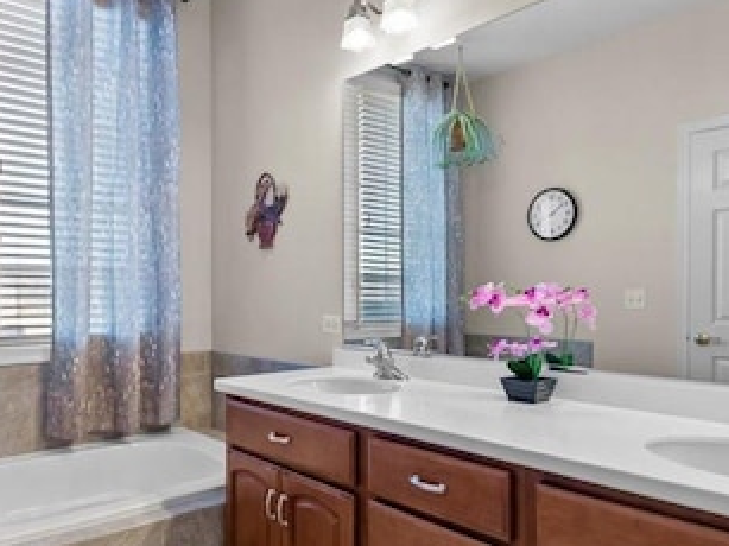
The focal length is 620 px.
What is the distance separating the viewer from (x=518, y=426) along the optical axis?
144 cm

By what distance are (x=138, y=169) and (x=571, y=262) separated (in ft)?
6.26

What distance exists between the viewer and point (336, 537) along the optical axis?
1.64 m

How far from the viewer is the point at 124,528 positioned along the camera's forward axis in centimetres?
186

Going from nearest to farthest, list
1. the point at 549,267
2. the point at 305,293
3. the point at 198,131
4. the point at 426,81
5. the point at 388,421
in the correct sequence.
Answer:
the point at 388,421
the point at 549,267
the point at 426,81
the point at 305,293
the point at 198,131

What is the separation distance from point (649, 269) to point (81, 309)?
211cm

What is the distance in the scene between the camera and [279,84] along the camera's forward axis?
2.79 metres

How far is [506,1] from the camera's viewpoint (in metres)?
1.97

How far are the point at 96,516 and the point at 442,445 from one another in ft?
3.87

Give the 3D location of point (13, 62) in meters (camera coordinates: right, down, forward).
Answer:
(-1.51, -0.89, 2.52)

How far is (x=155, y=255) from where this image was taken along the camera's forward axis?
2792 mm

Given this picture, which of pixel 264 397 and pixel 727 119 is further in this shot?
pixel 264 397

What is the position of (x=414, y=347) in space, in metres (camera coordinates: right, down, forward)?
(0.16, 0.27, 2.22)

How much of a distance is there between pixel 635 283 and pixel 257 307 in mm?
1705

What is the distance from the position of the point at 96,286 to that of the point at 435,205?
154 centimetres

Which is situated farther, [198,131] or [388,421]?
[198,131]

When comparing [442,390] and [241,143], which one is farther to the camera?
[241,143]

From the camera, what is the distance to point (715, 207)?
1531 mm

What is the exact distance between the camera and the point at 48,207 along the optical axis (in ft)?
8.46

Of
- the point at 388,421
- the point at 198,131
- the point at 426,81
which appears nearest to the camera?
the point at 388,421

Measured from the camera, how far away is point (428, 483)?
56.0 inches

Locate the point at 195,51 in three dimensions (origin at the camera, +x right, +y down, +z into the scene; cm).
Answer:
(-88, -113, 314)

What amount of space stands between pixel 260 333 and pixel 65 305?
0.86 meters
